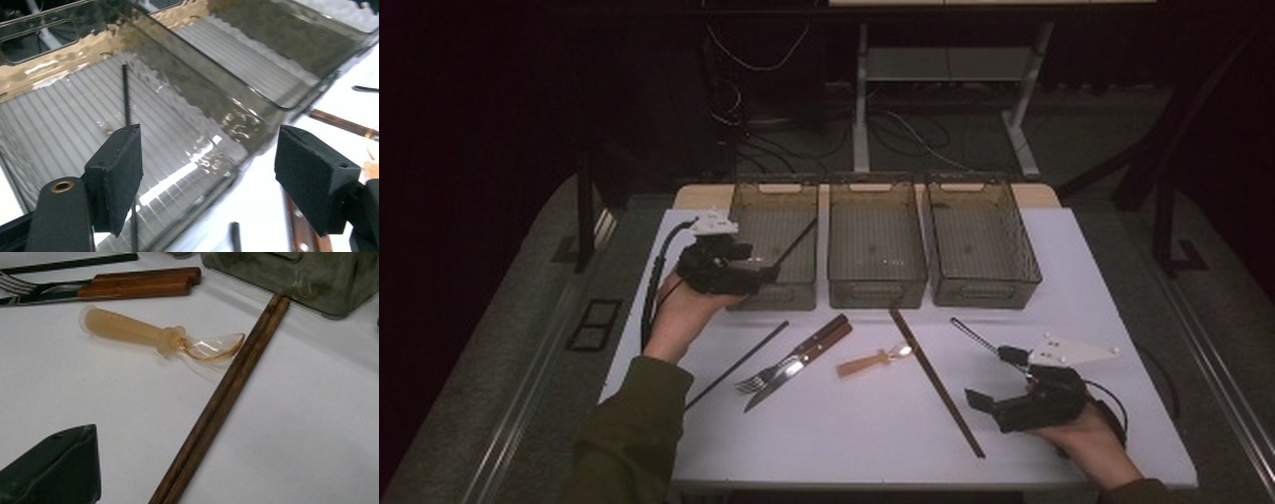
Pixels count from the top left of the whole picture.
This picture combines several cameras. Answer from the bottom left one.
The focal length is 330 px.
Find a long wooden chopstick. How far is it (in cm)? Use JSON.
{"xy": [201, 435], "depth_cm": 16.8}
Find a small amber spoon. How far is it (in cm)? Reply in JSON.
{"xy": [156, 335], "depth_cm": 21.7}
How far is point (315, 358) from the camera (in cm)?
19.7
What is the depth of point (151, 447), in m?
0.169
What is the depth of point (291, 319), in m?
0.226
